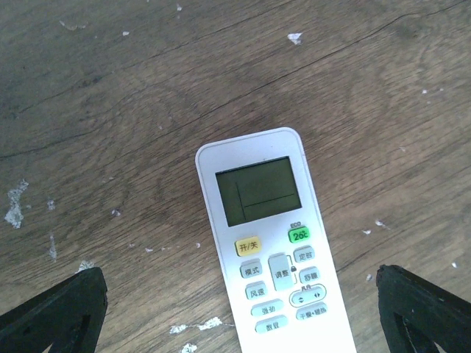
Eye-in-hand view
- How far is the green button seen at <298, 234> laterally from where the fingertips are? Tell me briefly.
- 2.9 centimeters right, roughly.
- How far ahead, along the approach direction, is the yellow button seen at <249, 245> from the gripper fingers? Answer in a sentence.
- That'd be 3.9 centimeters.
- How far must the arm move sideways so the gripper is aligned with the small white rectangular remote control? Tell me briefly.
- For the small white rectangular remote control: 1.7 centimeters right.
- Compute the distance along the gripper's forward axis from the finger tips to the small white rectangular remote control. Tell me briefly.
- Looks like 4.0 centimeters.
